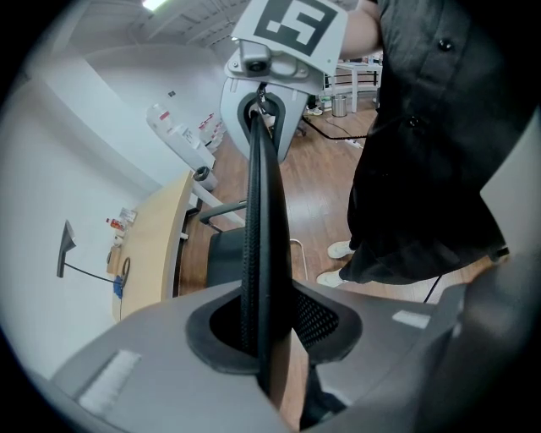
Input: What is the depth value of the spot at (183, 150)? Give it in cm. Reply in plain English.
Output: Along the camera's viewing axis, the spot at (183, 150) is 163.5 centimetres out.
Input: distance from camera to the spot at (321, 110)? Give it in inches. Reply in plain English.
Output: The spot at (321, 110) sits 73.3 inches from the camera.
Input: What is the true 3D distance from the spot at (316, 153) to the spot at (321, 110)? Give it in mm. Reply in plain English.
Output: The distance of the spot at (316, 153) from the spot at (321, 110) is about 1313 millimetres.
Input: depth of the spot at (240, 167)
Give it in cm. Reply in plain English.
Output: From where the picture was taken, the spot at (240, 167) is about 180.3 centimetres away.
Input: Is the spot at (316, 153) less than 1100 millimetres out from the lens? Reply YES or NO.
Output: NO
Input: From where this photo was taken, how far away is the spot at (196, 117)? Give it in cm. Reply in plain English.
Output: The spot at (196, 117) appears at a camera distance of 219.6 centimetres.
